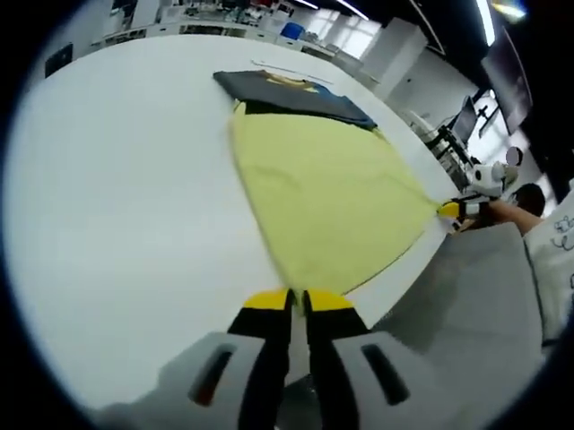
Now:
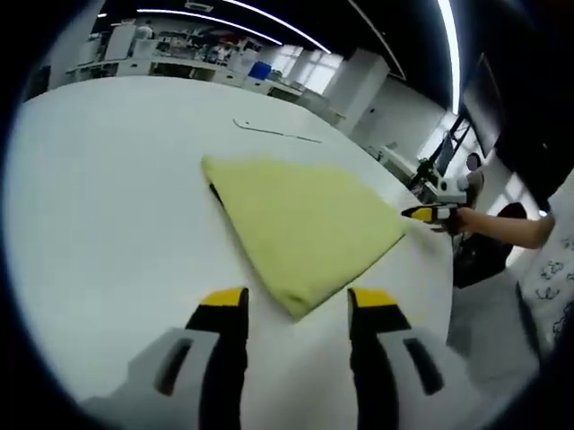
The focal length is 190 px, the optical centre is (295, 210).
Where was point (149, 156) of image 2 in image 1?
[179, 75]
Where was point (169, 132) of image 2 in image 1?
[196, 64]
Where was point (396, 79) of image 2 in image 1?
[435, 52]
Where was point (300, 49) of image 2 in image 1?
[337, 14]
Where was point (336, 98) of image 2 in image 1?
[372, 64]
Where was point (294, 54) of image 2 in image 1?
[331, 18]
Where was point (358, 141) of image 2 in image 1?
[391, 106]
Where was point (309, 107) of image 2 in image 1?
[344, 68]
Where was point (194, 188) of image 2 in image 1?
[208, 88]
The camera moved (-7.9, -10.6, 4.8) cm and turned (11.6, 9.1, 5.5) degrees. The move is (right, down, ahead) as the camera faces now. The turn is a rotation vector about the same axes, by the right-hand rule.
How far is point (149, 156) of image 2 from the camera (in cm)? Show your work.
Same point in image 1: (179, 75)
Lens distortion: too large to triangulate
Depth by eye ≈ 19.0 cm
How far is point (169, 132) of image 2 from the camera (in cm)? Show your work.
Same point in image 1: (196, 64)
Lens distortion: too large to triangulate
Depth by eye ≈ 25.1 cm
